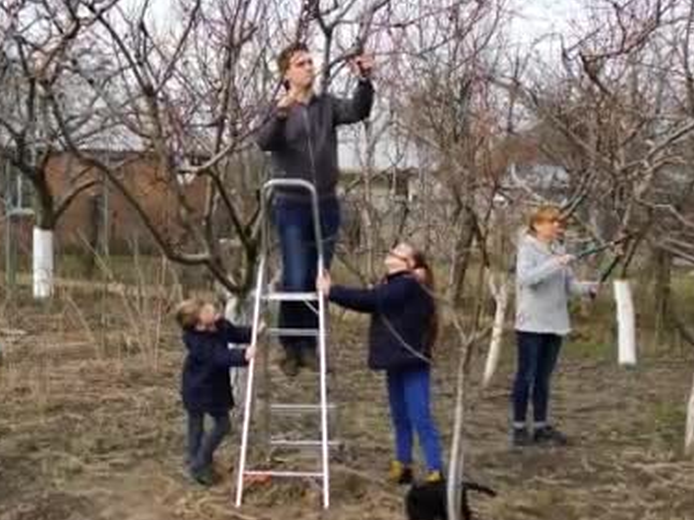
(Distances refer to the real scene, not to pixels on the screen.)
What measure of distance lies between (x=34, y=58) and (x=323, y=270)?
6.23 feet

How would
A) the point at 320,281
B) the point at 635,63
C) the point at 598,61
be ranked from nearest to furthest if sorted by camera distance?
1. the point at 320,281
2. the point at 598,61
3. the point at 635,63

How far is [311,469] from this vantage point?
5.34 m

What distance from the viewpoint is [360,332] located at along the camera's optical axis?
12.2m

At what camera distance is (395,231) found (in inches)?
409

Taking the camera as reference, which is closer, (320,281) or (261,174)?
(320,281)

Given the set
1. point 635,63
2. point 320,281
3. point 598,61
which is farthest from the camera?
point 635,63

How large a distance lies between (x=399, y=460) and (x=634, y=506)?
972 mm

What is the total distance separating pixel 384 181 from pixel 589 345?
2658 millimetres

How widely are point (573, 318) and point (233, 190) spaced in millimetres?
7433

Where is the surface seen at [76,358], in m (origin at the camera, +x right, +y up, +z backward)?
(-2.10, -0.77, -9.56)

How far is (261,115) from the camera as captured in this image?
18.6ft

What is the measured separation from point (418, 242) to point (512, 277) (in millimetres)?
2776

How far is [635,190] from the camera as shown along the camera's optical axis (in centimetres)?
593

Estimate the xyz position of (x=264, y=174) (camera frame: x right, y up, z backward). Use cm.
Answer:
(-47, 49, -704)

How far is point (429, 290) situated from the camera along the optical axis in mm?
4955

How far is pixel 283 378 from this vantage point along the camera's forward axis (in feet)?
26.2

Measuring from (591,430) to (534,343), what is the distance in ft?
3.30

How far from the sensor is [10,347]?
10.1m

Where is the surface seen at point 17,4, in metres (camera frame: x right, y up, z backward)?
(-1.47, 1.14, -5.47)

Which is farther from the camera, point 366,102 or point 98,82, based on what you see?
point 98,82

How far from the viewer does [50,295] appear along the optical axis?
13.8 meters

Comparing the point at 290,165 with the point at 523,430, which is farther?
the point at 523,430
